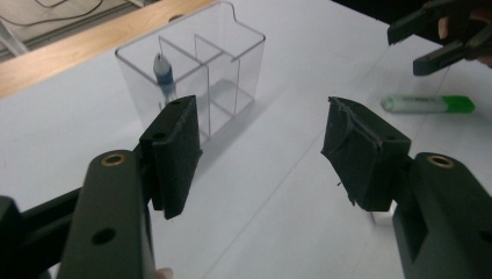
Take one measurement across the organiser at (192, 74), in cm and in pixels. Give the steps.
Actual span: about 13.3 cm
Edge pixels: (137, 107), (264, 43)
Apparent span = sqrt((264 - 137)^2 + (107 - 43)^2) = 142 px
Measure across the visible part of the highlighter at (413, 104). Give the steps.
Actual span: about 12.8 cm
Edge pixels: (381, 104), (474, 104)
Apparent span = 474 - 381 = 93 px
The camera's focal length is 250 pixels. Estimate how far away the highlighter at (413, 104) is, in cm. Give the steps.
Depth = focal length * actual span / apparent span = 250 * 12.8 / 93 = 34.4 cm
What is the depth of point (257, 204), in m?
0.23
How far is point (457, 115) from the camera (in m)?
0.33
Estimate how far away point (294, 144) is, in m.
0.28
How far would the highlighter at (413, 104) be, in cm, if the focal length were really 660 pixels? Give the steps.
Depth = focal length * actual span / apparent span = 660 * 12.8 / 93 = 90.8 cm
